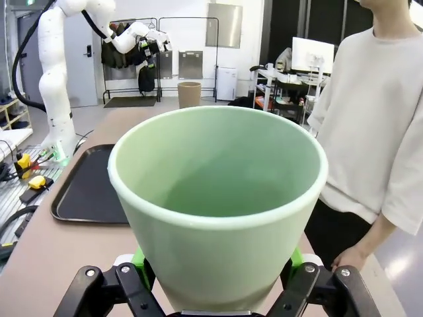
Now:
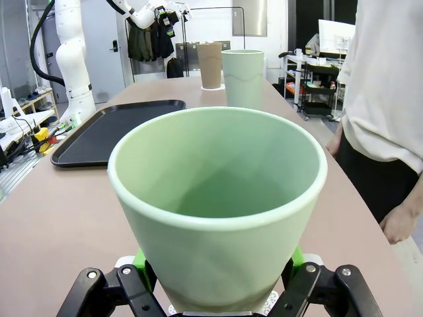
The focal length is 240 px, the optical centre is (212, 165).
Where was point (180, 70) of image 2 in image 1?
[152, 78]
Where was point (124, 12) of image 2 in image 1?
[106, 37]
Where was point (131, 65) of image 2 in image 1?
[103, 71]
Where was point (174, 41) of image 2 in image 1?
hidden
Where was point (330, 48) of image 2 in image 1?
[302, 66]
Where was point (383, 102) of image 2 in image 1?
[345, 162]
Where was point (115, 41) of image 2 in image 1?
[89, 46]
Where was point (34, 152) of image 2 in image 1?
[17, 178]
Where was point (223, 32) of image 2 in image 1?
[197, 42]
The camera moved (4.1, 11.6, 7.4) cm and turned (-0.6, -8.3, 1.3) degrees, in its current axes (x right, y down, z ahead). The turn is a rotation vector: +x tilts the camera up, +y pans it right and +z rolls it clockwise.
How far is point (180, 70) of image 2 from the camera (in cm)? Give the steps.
In image 1: (152, 78)
Lens distortion: too large to triangulate
Estimated depth ≈ 386.0 cm
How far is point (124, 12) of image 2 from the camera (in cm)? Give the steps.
In image 1: (106, 37)
Lens distortion: too large to triangulate
Estimated depth ≈ 90.1 cm
